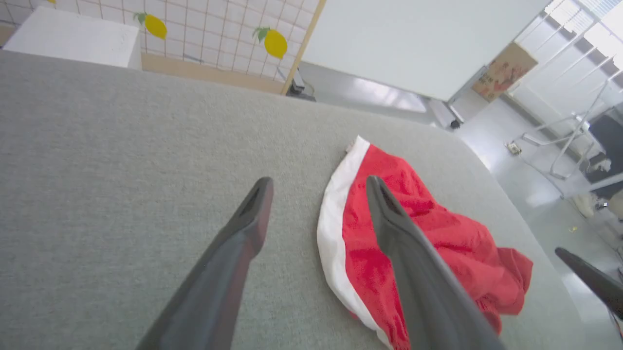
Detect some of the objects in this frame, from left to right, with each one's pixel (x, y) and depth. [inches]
- white whiteboard: [429, 48], 45.9 in
- red cloth: [498, 280], 9.1 in
- brown cardboard box: [514, 62], 85.8 in

